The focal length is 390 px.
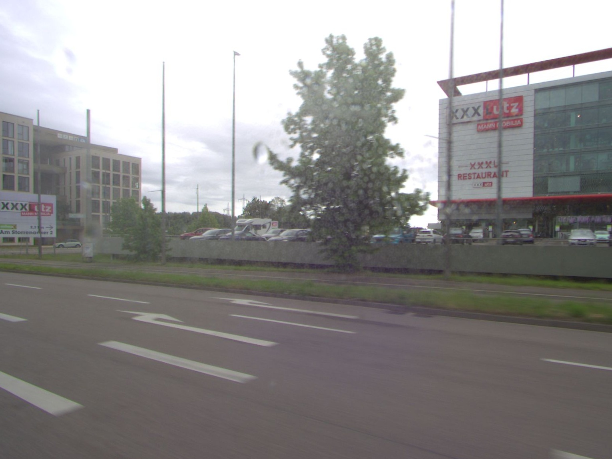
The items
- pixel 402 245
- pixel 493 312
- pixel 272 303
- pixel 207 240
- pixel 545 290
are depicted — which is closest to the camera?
pixel 493 312

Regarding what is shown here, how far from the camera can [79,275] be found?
1798cm

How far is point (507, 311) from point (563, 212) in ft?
210

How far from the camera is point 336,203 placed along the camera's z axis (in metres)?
15.5

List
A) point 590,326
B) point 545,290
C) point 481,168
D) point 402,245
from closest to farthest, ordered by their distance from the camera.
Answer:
point 590,326 → point 545,290 → point 402,245 → point 481,168

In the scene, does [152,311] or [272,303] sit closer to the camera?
[152,311]

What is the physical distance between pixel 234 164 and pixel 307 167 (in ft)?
47.1

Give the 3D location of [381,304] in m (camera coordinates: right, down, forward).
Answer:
(1.86, 1.78, 9.52)

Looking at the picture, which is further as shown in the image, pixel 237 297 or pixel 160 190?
pixel 160 190

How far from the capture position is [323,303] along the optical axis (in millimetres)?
10210

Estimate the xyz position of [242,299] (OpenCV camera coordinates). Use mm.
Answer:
(-1748, 1852, 10903)

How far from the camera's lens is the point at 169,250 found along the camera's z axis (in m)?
26.7

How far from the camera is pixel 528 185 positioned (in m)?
63.1

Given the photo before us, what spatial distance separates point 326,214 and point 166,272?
788 centimetres

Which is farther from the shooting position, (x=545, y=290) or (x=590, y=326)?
(x=545, y=290)

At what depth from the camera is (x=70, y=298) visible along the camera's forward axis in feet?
36.1

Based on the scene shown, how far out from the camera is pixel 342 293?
10.6m

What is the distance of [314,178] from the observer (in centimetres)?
1558

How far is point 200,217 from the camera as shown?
66.6m

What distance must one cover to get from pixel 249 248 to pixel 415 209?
43.3 ft

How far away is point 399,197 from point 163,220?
46.5 ft

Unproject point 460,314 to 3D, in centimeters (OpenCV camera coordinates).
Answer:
(339, 180, 838)

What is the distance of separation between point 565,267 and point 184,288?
1576 cm
